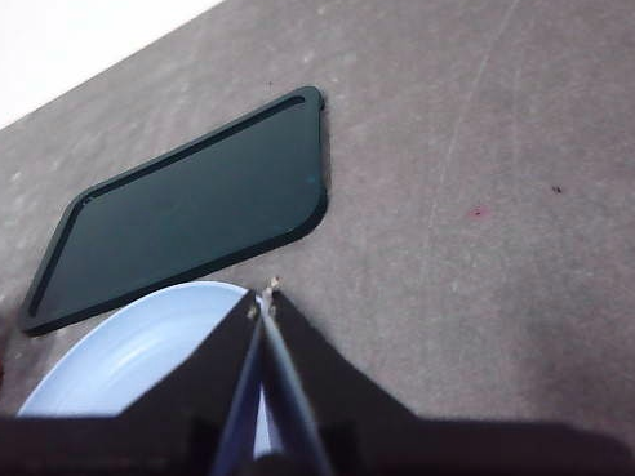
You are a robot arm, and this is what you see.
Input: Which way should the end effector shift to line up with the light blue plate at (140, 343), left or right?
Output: left
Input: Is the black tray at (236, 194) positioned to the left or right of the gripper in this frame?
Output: left
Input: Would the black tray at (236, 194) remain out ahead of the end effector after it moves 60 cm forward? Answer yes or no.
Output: no
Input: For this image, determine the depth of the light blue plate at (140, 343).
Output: 35.2 cm
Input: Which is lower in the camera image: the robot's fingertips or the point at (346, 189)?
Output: the robot's fingertips
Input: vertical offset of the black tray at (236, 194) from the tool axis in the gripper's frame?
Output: 7.8 cm down
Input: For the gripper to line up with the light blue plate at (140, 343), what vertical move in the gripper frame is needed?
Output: 14.0 cm down
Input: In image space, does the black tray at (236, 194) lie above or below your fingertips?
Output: above
